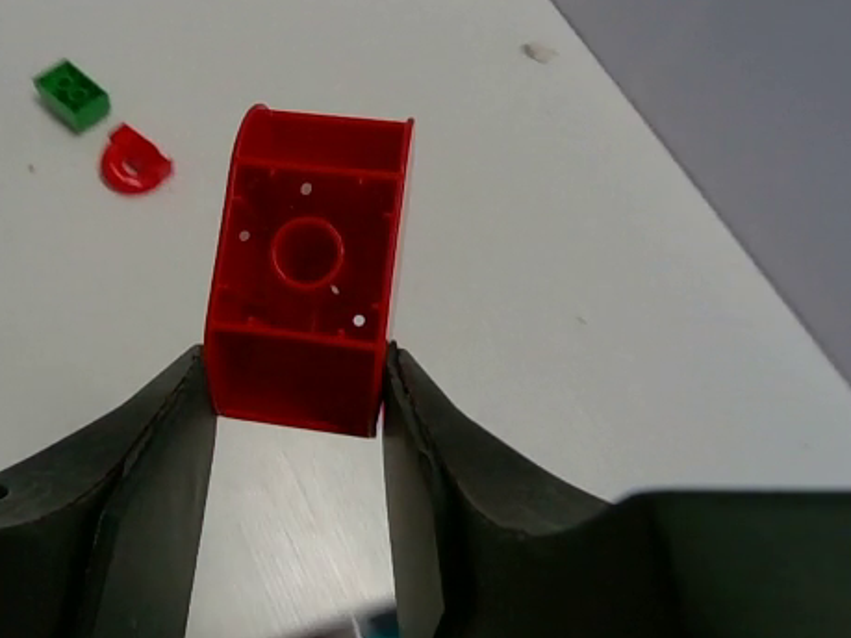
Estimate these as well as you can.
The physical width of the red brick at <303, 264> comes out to 0.03 m.
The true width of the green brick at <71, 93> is 0.04 m.
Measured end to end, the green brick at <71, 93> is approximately 0.05 m.
